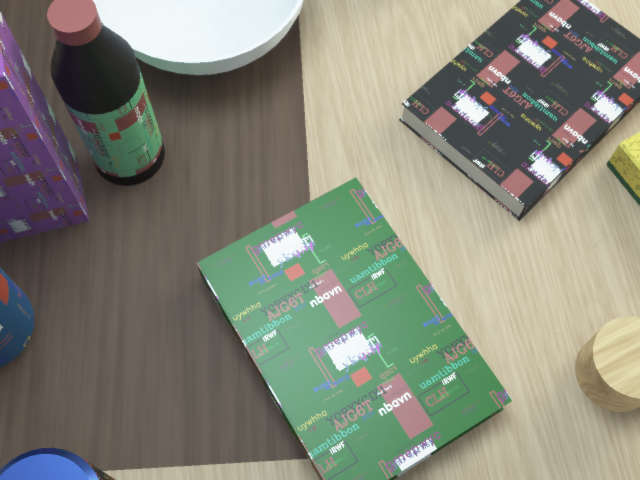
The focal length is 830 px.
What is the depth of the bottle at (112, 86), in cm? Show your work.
Real size ≈ 5.4 cm
Edge pixels: (64, 102), (141, 77)
Size in the image = √((141 − 64)² + (102 − 77)²) = 81 px
Distance from the camera = focal length × real size ÷ size in the image = 830 × 5.4 ÷ 81 = 55.3 cm
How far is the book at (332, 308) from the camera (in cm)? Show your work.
Real size ≈ 19.9 cm
Edge pixels: (276, 220), (427, 457)
Size in the image = √((427 − 276)² + (457 − 220)²) = 281 px
Distance from the camera = focal length × real size ÷ size in the image = 830 × 19.9 ÷ 281 = 58.8 cm
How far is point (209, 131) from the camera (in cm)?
67.5
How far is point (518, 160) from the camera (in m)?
0.639
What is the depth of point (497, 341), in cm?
60.6
